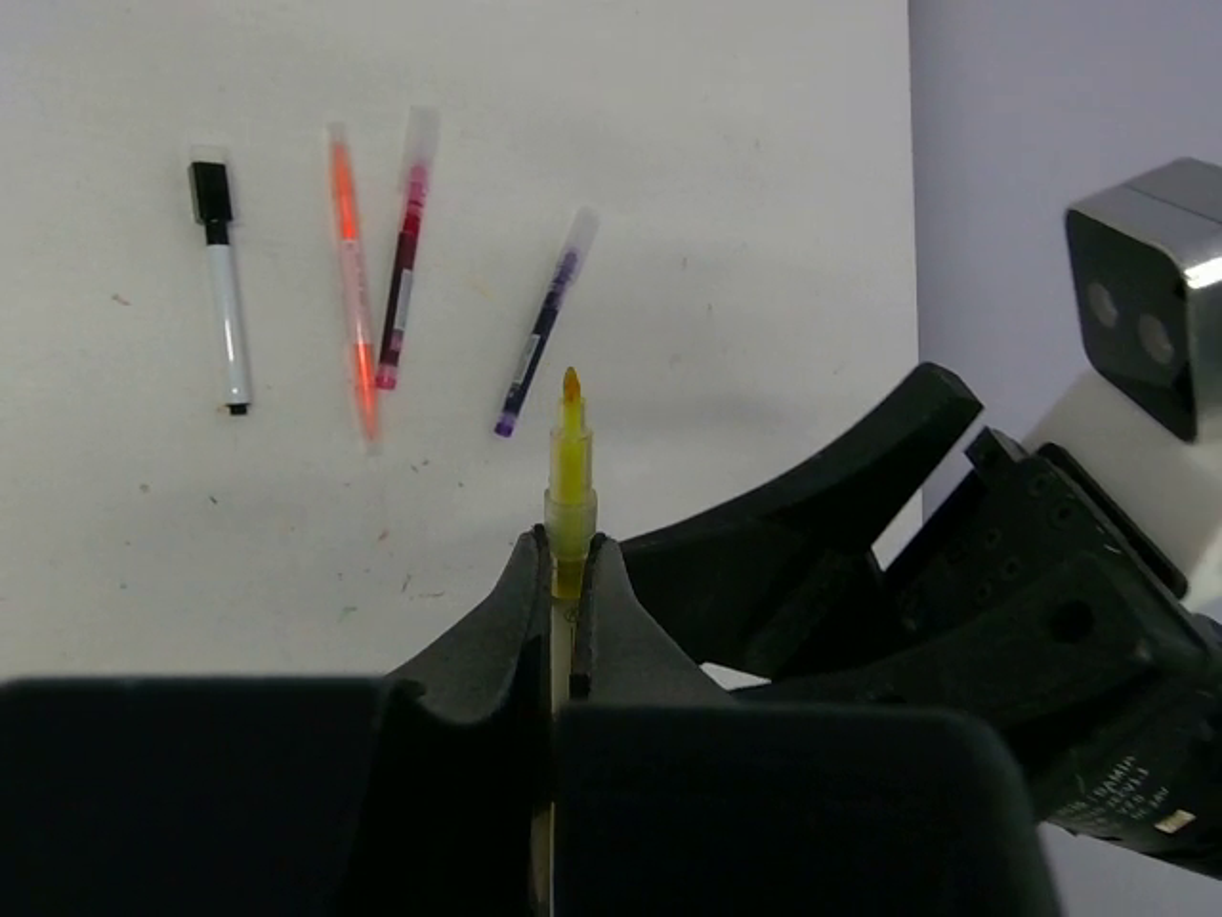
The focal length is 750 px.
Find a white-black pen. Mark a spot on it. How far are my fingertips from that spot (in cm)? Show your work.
Where the fingertips would meet: pixel (578, 552), depth ≈ 14.9 cm
White-black pen: pixel (210, 182), depth ≈ 30.7 cm
Forward = object depth − fingertip depth = 30.7 − 14.9 = 15.8 cm
Right of the fingertips ≈ -15.9 cm
Down from the fingertips ≈ -13.4 cm
Total distance = √(forward² + right² + down²) = √(15.8² + (-15.9)² + (-13.4)²) = 26.1 cm
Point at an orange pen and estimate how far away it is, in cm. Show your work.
Location: (340, 163)
Opposite edges: (334, 124), (374, 441)
Size in pixels = √((374 − 334)² + (441 − 124)²) = 320 px
True size ≈ 14.9 cm
Distance = focal length × true size ÷ size in pixels = 750 × 14.9 ÷ 320 = 34.9 cm
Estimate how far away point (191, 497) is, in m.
0.313
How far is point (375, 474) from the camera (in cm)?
36.2
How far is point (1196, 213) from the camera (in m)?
0.127
